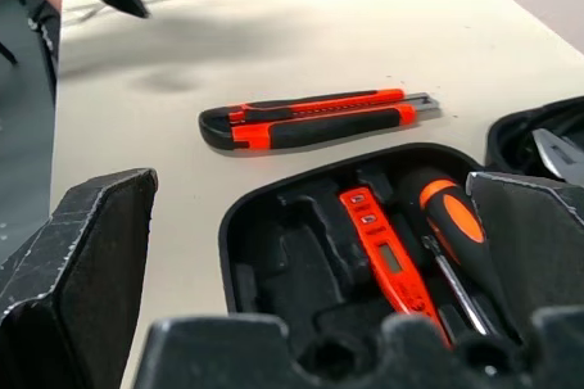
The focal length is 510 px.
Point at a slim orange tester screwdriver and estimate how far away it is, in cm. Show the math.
Pixel: (381, 262)
Opposite edges: (373, 267), (407, 250)
Span in pixels = √((407 − 373)² + (267 − 250)²) = 38 px
Real span ≈ 1.8 cm
Depth = focal length × real span ÷ span in pixels = 510 × 1.8 ÷ 38 = 24.2 cm
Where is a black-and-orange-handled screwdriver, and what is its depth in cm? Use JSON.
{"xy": [458, 243], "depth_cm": 23.6}
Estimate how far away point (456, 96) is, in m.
0.348
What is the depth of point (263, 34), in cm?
42.3
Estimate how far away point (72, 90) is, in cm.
38.5
